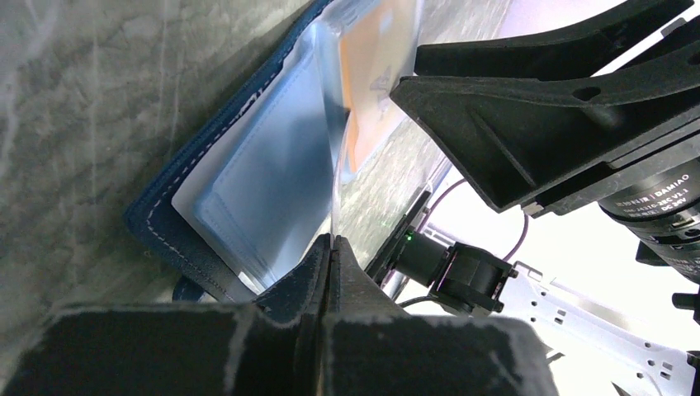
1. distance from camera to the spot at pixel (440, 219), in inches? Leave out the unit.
32
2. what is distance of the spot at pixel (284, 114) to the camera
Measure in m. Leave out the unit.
0.11
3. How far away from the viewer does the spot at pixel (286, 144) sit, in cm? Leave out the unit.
12
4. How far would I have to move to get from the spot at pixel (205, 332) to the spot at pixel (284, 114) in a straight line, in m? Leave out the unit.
0.09
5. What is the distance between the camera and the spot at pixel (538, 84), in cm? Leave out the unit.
15
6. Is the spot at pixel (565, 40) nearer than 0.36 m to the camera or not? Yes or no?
Yes
